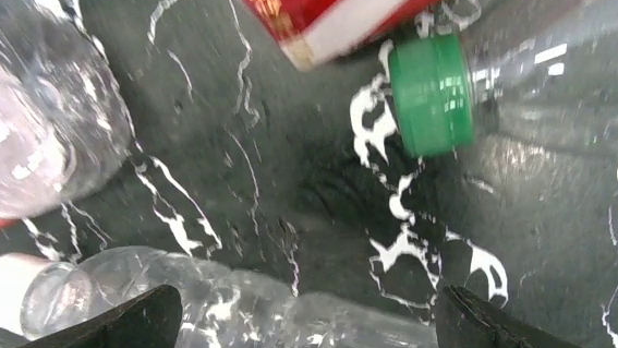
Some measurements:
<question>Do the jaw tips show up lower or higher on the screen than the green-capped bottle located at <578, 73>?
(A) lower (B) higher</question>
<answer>A</answer>
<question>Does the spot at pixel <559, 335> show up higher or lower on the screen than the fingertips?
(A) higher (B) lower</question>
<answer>B</answer>
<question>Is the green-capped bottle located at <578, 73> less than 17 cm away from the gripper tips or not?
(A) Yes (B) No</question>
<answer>A</answer>
